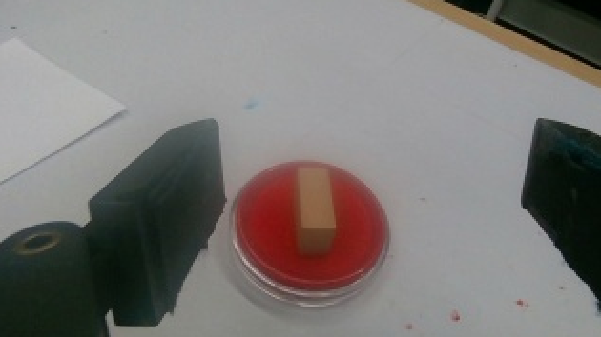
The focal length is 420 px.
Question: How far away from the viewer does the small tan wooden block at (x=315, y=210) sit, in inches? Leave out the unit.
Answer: 7.1

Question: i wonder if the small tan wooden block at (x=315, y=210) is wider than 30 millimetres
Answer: no

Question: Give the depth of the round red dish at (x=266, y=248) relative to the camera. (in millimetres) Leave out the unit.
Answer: 187

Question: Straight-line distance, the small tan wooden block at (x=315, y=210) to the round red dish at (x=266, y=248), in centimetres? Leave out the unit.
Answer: 3.0

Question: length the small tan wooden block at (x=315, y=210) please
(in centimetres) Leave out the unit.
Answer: 4.0

